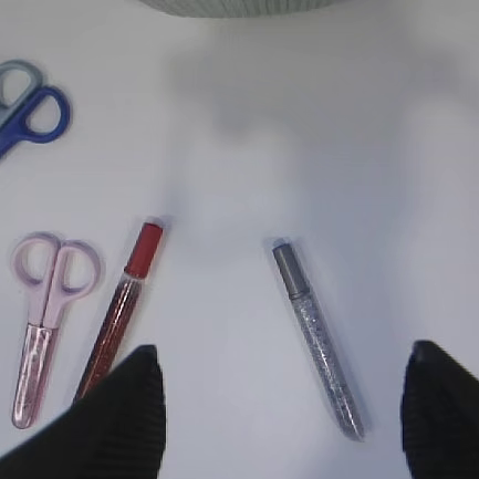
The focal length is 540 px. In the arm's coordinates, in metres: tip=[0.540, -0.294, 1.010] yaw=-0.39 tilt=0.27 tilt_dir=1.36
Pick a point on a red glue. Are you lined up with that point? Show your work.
Red glue: at (118, 321)
Where the gripper would land: (290, 229)
Offset right in the image ≈ -0.104 m
Offset up in the image ≈ -0.055 m
Image right, in the arm's axes = (cos(yaw), sin(yaw)) = (cos(-0.39), sin(-0.39)) = (0.925, -0.380)
Image up, in the arm's axes = (-sin(yaw), cos(yaw)) = (0.380, 0.925)
Move = offset right × image right + offset up × image up = -0.104 × (0.925, -0.380) + (-0.055) × (0.380, 0.925) = (-0.117, -0.011) m
Target = tip + move = (0.540, -0.294) + (-0.117, -0.011) = (0.423, -0.305) m
Length of the move = √((-0.117)² + (-0.011)²) = 0.118 m
Lined up (within 0.02 m)? 0.118 ≥ 0.02, so no
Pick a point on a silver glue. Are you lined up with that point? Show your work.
Silver glue: at (315, 336)
Where the gripper would land: (290, 229)
Offset right in the image ≈ 0.015 m
Offset up in the image ≈ -0.063 m
Image right, in the arm's axes = (cos(yaw), sin(yaw)) = (cos(-0.39), sin(-0.39)) = (0.925, -0.380)
Image up, in the arm's axes = (-sin(yaw), cos(yaw)) = (0.380, 0.925)
Move = offset right × image right + offset up × image up = 0.015 × (0.925, -0.380) + (-0.063) × (0.380, 0.925) = (-0.010, -0.064) m
Target = tip + move = (0.540, -0.294) + (-0.010, -0.064) = (0.530, -0.358) m
Length of the move = √((-0.010)² + (-0.064)²) = 0.065 m
Lined up (within 0.02 m)? 0.065 ≥ 0.02, so no
